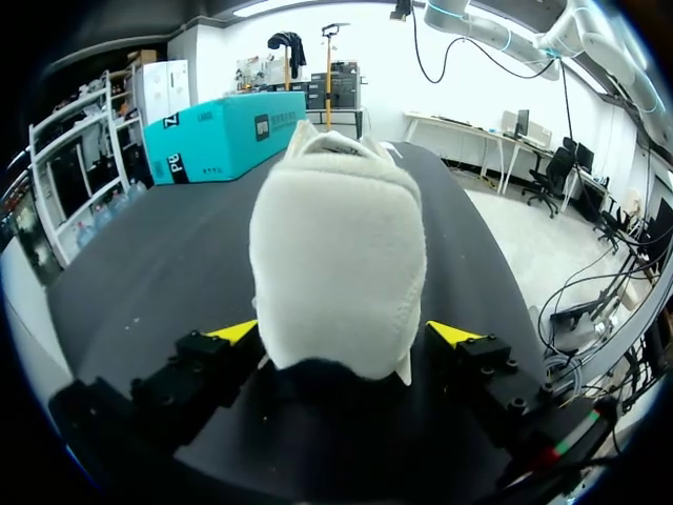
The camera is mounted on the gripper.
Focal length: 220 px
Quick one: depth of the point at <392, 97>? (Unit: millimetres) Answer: The point at <392, 97> sits about 2378 millimetres away.
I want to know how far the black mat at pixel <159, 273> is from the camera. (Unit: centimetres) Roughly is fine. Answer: I'd estimate 18 centimetres.
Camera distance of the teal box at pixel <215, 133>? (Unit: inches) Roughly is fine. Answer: Around 12 inches.
